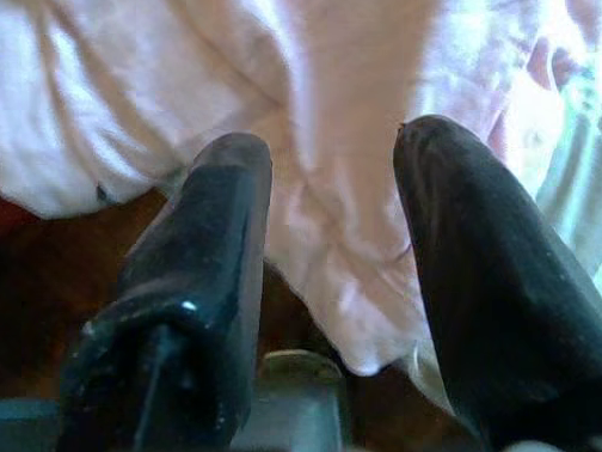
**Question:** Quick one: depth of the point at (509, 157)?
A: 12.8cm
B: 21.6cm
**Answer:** B: 21.6cm

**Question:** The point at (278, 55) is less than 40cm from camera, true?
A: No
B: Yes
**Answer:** B: Yes

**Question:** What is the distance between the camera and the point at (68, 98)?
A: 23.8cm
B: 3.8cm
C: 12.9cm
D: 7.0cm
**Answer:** A: 23.8cm

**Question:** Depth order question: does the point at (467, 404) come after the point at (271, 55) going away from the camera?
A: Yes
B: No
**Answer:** B: No

